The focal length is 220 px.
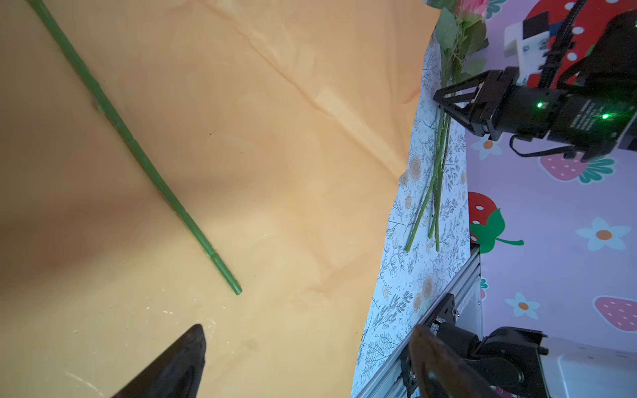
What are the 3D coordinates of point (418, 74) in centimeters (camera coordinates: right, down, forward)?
(16.7, -19.0, 33.8)

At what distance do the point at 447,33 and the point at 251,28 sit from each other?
1.178 feet

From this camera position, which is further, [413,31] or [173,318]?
[413,31]

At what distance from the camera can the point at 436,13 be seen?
36.4cm

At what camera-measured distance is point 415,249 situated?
367mm

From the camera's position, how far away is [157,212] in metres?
0.142

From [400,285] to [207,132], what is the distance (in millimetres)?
320

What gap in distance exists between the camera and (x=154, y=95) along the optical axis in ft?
0.457

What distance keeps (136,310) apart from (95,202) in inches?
2.56

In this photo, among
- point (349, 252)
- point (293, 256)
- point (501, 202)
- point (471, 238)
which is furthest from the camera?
point (471, 238)

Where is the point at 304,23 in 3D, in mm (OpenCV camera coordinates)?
(-5, -162, 208)

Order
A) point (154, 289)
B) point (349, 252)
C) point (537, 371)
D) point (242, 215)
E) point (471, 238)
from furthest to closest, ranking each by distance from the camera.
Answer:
1. point (471, 238)
2. point (537, 371)
3. point (349, 252)
4. point (242, 215)
5. point (154, 289)

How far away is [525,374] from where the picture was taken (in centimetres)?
29.3

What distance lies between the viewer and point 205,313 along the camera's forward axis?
163 mm

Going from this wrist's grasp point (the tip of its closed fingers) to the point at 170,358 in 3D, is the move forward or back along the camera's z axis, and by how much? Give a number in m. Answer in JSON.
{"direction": "back", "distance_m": 0.020}

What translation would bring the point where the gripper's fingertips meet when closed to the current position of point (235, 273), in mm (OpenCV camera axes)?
(-58, -3, 81)

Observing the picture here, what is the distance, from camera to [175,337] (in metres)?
0.151

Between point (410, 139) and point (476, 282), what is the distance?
46.4 centimetres

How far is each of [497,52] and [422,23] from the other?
26.0cm

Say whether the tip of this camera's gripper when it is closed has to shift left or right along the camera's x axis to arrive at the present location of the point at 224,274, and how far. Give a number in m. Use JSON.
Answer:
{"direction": "left", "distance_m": 0.063}

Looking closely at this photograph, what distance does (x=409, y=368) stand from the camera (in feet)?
1.126

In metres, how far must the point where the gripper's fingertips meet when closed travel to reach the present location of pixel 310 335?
0.148

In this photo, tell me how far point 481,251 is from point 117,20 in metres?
0.748

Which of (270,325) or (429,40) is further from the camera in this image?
(429,40)

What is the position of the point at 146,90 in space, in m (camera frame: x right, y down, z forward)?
(-0.100, -0.068, 0.137)

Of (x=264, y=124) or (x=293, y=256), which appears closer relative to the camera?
(x=264, y=124)

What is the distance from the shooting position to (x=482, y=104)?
31.0 centimetres
